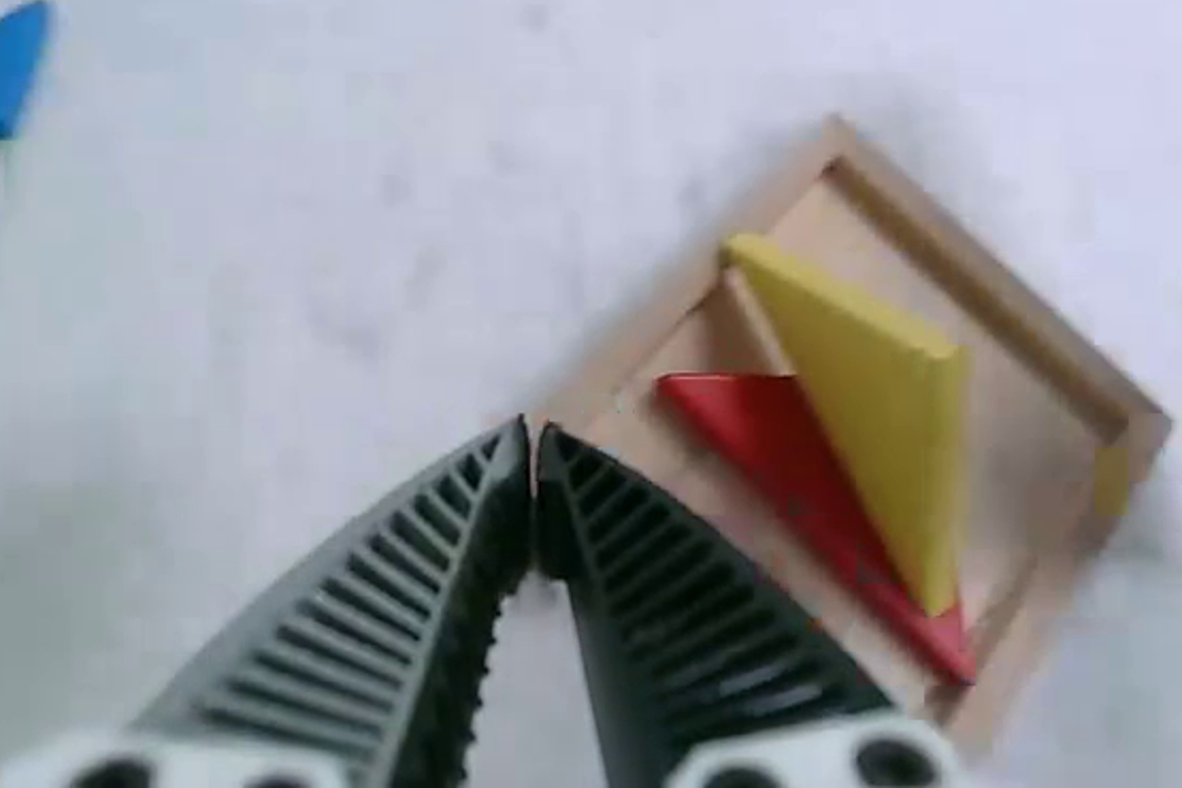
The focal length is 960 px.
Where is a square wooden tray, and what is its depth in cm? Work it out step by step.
Pixel: (1063, 431)
Opposite edges: (684, 265), (1076, 572)
Span in the image = √((1076 − 684)² + (572 − 265)²) = 498 px
Physical span ≈ 11.7 cm
Distance = focal length × physical span / span in the image = 960 × 11.7 / 498 = 22.6 cm
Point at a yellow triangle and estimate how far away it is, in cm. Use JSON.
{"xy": [884, 378], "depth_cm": 20.6}
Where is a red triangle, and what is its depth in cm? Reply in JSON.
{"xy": [757, 420], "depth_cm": 22.9}
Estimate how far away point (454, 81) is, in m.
0.25
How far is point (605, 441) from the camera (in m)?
0.22
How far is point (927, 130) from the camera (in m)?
0.26
